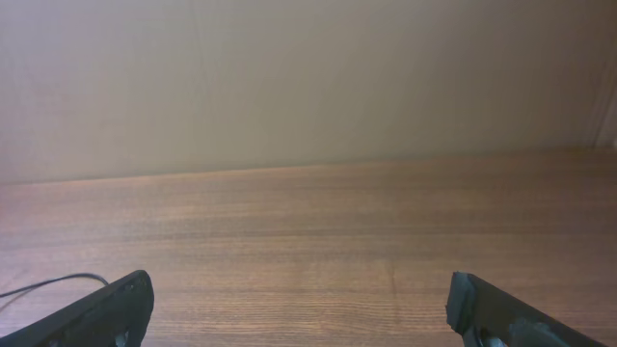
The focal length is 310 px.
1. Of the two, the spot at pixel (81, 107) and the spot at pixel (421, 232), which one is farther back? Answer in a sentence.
Between the spot at pixel (81, 107) and the spot at pixel (421, 232), the object deeper in the scene is the spot at pixel (81, 107).
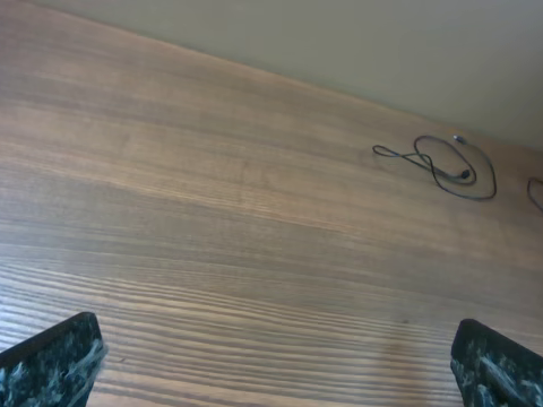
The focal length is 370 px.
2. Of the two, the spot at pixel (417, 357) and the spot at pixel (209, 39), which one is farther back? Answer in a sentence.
Between the spot at pixel (417, 357) and the spot at pixel (209, 39), the object deeper in the scene is the spot at pixel (209, 39).
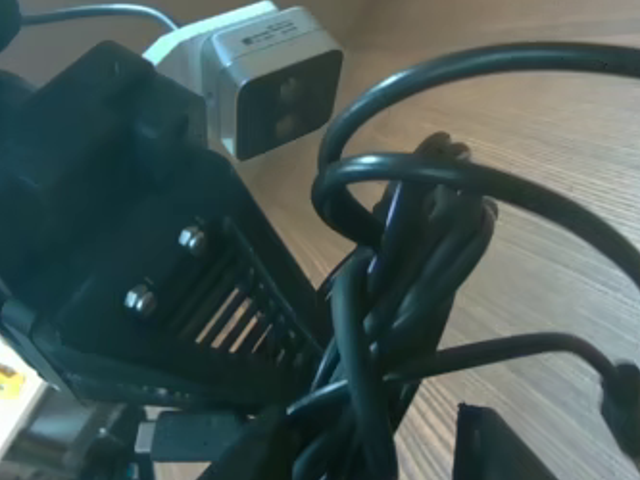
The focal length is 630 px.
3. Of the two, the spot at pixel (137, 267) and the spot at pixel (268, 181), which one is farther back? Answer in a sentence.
Between the spot at pixel (137, 267) and the spot at pixel (268, 181), the object deeper in the scene is the spot at pixel (268, 181).
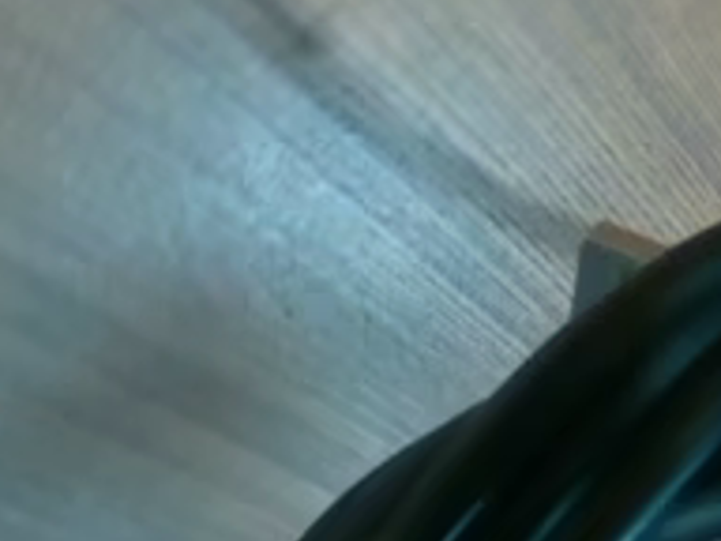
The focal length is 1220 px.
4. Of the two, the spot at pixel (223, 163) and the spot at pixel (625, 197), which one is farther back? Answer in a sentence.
Between the spot at pixel (223, 163) and the spot at pixel (625, 197), the object deeper in the scene is the spot at pixel (625, 197).
